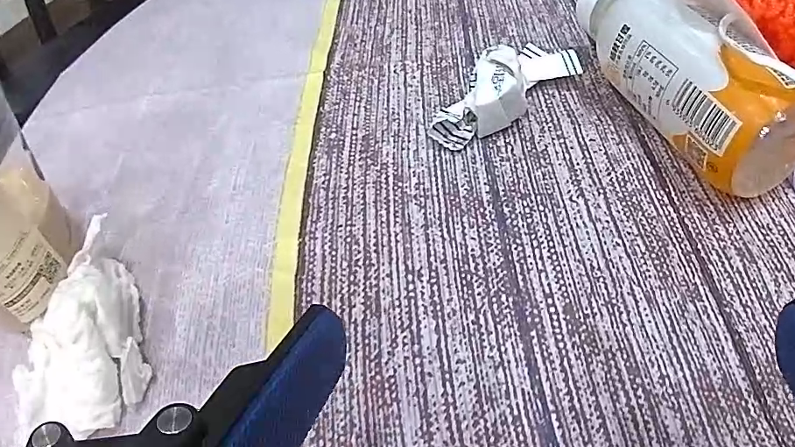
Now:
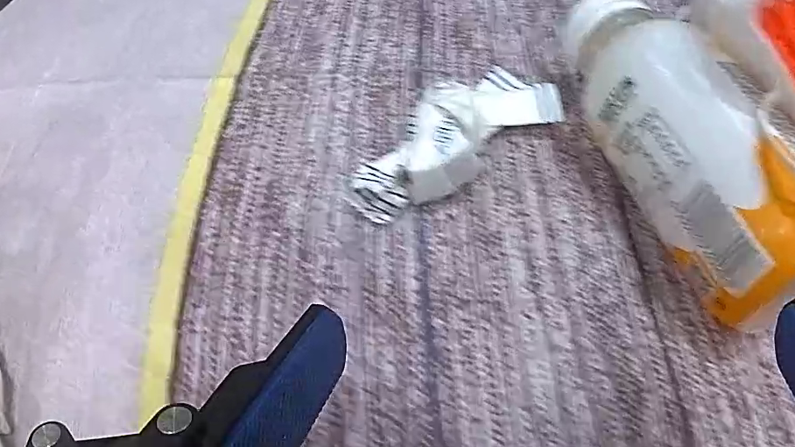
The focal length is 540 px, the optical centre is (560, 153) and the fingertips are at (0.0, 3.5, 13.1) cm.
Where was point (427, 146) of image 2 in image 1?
[487, 88]
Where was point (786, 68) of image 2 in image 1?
out of view
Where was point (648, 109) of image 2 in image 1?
[641, 42]
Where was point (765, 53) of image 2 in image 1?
out of view
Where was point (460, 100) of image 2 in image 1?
[506, 55]
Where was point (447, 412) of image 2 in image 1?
[520, 267]
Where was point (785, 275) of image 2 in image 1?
[752, 130]
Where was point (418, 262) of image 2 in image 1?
[487, 174]
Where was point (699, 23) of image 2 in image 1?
out of view
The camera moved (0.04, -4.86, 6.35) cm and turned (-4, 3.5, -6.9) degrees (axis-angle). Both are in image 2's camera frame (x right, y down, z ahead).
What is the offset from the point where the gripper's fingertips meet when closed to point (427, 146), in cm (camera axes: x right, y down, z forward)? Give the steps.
Same point in image 1: (487, 88)
Lens distortion: small
Corrected for the turn = (487, 88) rotated by (4, -3.5, 6.9) degrees = (463, 38)
Disparity in y = 38 - 146 = -108 px
Pixels from centre = 38 - 153 = -115 px
Depth = (focal length · move down - pixels from centre · move ahead) / disparity = (540 · (-4.86) - (-115) · 6.35) / (-108) = (-2624.4 - (-730.25)) / (-108) = -1894.15 / (-108) = 17.5 cm
Right of the camera = (x - centre x) · depth / focal length = (427 - 560) · 17.5 / 540 = -4.3 cm
Down from the camera = (y - centre y) · depth / focal length = (146 - 153) · 17.5 / 540 = -0.2 cm
Offset = (right, down, depth) - fingertips = (-4.3, -0.2, 17.5) - (0.0, 3.5, 13.1) = (-4.3, -3.7, 4.4) cm
Between the fingers? no
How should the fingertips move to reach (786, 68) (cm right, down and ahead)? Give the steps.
Same point in image 1: out of view, so can't triangulate
Depth ≈ 15.1 cm
Right of the camera ≈ 6.8 cm
Down from the camera ≈ -2.6 cm
Offset = (right, down, depth) - fingertips = (6.8, -2.6, 15.1) - (0.0, 3.5, 13.1) = (6.8, -6.1, 2.0) cm
Between the fingers? no
